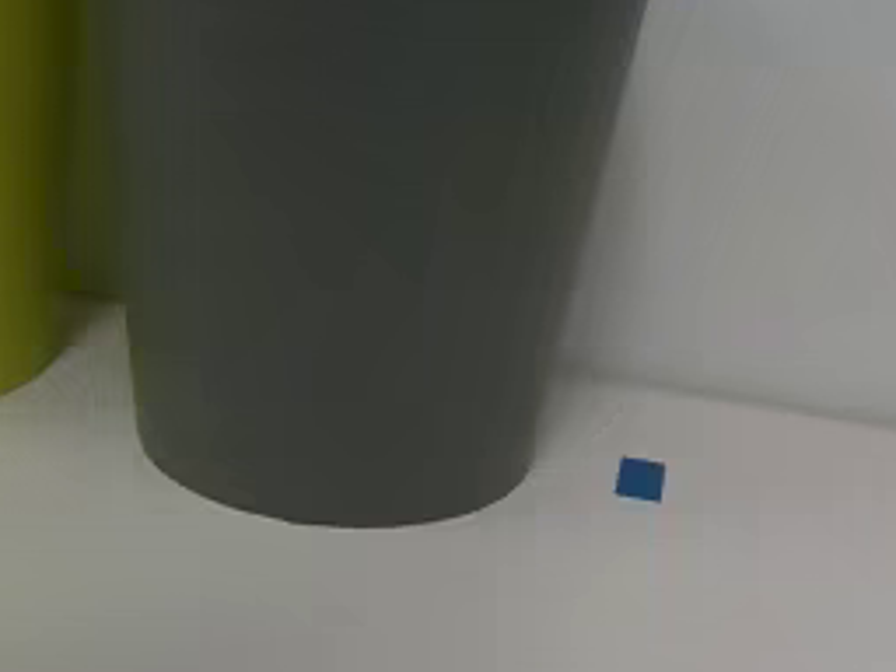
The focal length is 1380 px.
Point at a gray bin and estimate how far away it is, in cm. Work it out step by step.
Pixel: (362, 159)
Opposite edges: (116, 141), (586, 215)
Size in pixels = sqrt((586 - 116)^2 + (215 - 141)^2) = 476 px
True size: about 16.1 cm
Distance from the camera = focal length * true size / size in pixels = 1380 * 16.1 / 476 = 46.7 cm
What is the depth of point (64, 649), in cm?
41.6
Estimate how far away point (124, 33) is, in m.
0.446
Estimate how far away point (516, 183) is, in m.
0.447
